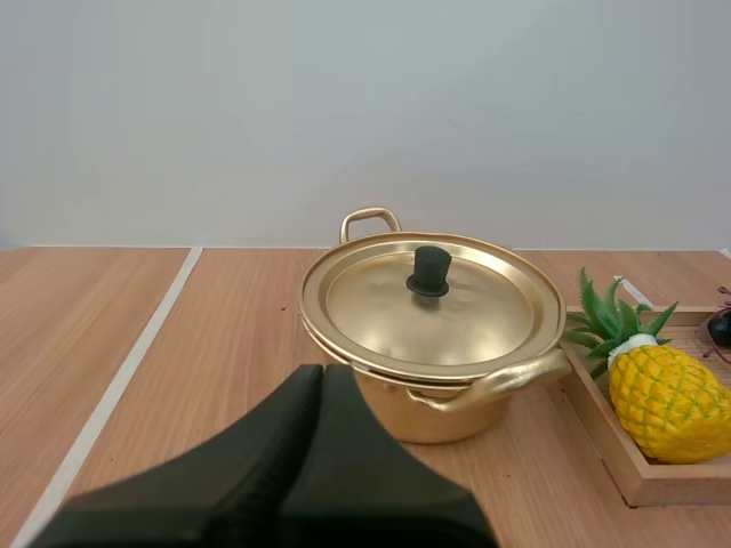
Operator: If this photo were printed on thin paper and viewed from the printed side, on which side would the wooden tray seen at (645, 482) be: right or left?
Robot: right
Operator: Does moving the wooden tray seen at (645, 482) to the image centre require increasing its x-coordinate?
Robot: no
